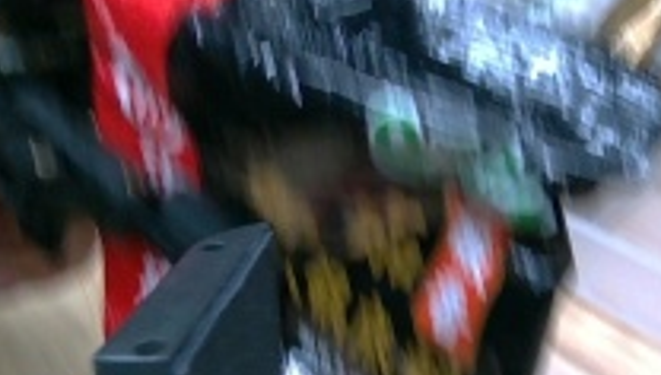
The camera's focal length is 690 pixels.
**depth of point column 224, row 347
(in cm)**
Somewhere near 7.6 cm.

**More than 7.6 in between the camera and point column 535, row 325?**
No.

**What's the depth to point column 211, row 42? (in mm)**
Somewhere near 143 mm.

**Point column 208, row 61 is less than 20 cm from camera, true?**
Yes.

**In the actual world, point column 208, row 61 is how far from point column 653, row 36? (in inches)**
The distance is about 8.5 in.

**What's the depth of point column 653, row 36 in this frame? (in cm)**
28.0 cm.

